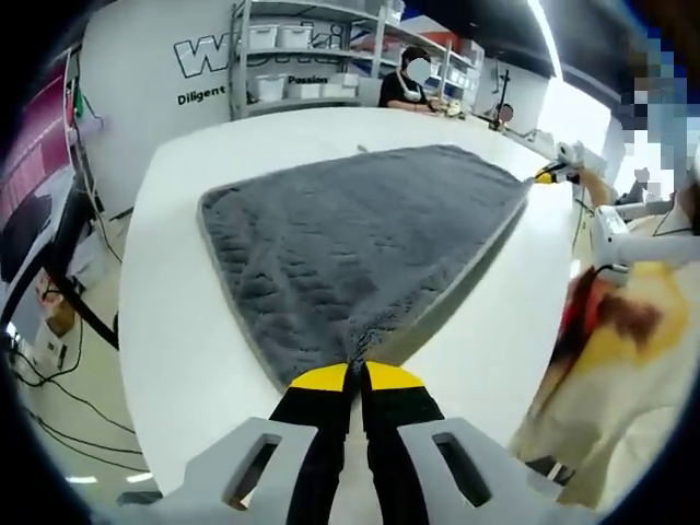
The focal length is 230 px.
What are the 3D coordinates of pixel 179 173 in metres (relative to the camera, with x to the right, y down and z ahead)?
(-0.379, -0.194, 0.370)

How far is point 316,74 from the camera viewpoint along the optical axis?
7.057 ft

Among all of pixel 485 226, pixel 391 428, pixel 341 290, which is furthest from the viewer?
pixel 485 226

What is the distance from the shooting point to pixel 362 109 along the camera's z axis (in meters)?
1.041

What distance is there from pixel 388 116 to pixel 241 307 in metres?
1.110

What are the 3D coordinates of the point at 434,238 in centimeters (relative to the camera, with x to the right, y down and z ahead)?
(8.4, -2.5, 23.3)

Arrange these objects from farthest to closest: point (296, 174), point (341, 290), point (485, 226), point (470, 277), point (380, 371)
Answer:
point (296, 174) → point (485, 226) → point (470, 277) → point (341, 290) → point (380, 371)

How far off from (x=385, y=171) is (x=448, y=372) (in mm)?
306

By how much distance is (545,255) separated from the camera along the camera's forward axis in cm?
27.6

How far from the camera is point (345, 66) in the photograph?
2.218 m

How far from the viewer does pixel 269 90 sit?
1.645m

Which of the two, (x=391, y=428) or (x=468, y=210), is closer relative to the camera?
(x=391, y=428)

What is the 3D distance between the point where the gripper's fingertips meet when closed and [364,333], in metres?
0.020

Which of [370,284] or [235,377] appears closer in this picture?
[235,377]

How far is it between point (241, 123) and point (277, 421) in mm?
1001

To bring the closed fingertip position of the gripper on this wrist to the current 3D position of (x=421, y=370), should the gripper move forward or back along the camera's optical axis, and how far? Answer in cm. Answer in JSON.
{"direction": "forward", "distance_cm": 2.9}

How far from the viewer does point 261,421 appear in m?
0.061

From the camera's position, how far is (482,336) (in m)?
0.175

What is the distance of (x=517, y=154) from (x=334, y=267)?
1271 millimetres

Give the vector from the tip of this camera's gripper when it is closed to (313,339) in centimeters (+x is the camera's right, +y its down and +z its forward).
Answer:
(-2.5, 0.0, 2.0)

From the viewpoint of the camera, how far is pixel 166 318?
0.153 meters

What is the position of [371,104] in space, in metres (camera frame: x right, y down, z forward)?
(0.135, -1.289, 1.571)

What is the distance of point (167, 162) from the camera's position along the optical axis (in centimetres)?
43.1

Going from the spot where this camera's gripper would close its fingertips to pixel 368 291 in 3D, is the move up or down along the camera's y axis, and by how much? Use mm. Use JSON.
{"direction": "up", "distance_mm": 29}

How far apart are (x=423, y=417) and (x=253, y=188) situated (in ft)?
1.030

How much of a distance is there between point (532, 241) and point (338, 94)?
252.7cm
